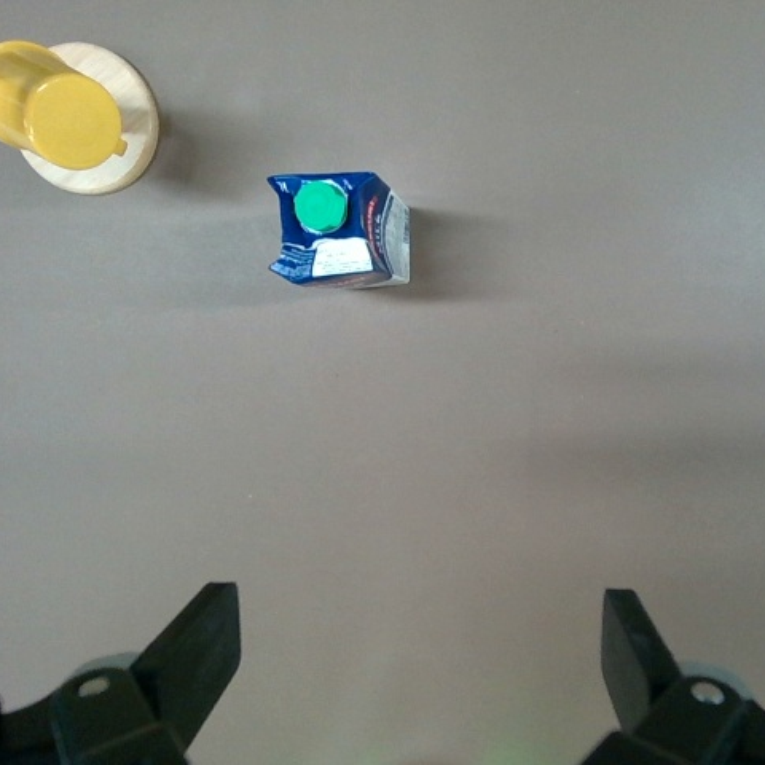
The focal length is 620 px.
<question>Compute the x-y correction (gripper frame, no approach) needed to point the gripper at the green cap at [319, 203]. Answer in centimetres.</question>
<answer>Left by 7.9 cm, then up by 15.9 cm.</answer>
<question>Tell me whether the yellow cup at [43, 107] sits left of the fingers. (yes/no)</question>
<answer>Yes.</answer>
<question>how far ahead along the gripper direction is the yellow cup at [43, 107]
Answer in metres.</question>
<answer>0.272 m.</answer>
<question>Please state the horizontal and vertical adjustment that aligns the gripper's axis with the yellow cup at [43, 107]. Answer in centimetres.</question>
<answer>Left by 27.3 cm, then up by 23.0 cm.</answer>
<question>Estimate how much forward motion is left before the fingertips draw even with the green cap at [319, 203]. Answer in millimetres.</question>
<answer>238 mm.</answer>
